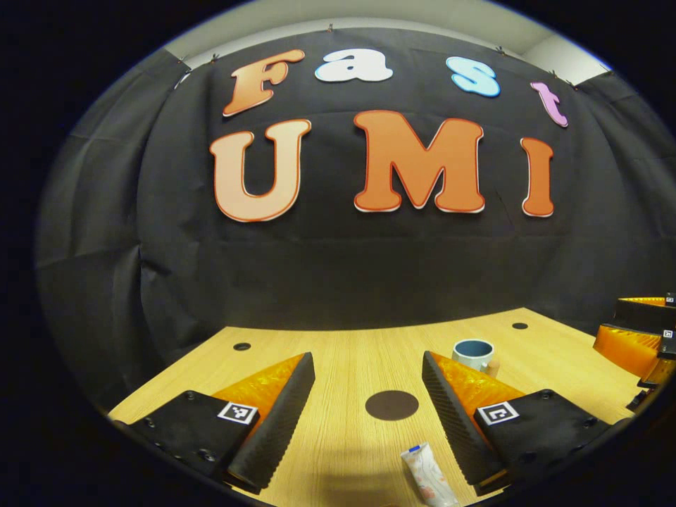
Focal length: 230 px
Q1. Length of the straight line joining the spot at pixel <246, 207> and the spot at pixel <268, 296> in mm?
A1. 309 millimetres

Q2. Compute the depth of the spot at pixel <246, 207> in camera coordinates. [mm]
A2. 606 millimetres

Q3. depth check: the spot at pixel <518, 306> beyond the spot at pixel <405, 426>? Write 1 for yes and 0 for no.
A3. 1

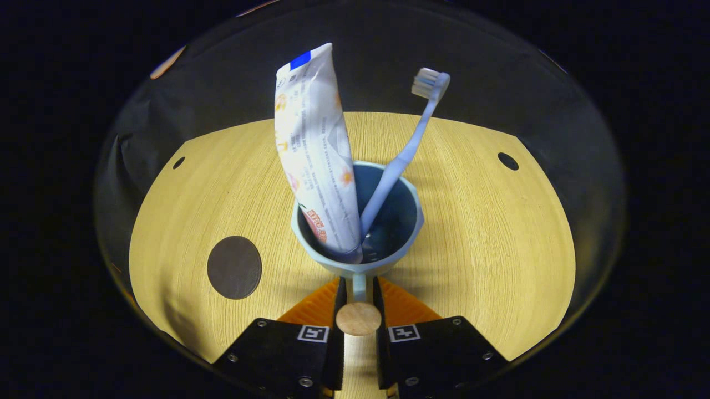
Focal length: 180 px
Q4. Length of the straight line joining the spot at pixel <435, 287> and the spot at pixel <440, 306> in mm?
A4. 28 millimetres

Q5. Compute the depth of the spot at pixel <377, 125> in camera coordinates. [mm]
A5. 338 millimetres

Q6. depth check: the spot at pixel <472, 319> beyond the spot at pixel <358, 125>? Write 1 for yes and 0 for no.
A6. 0

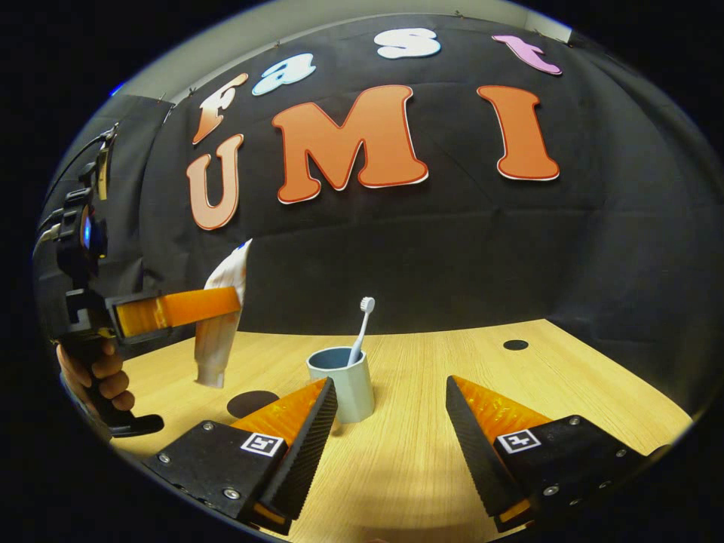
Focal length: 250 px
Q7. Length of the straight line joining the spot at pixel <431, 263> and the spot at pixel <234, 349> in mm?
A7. 601 millimetres

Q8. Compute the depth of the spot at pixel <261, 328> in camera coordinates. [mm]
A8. 734 millimetres

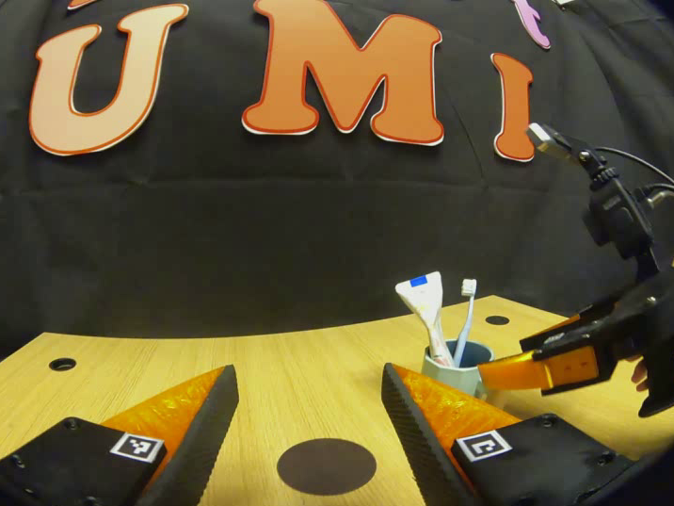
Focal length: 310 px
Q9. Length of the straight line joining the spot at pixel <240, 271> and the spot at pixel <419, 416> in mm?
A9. 445 millimetres

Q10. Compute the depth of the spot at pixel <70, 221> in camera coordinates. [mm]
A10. 350 millimetres

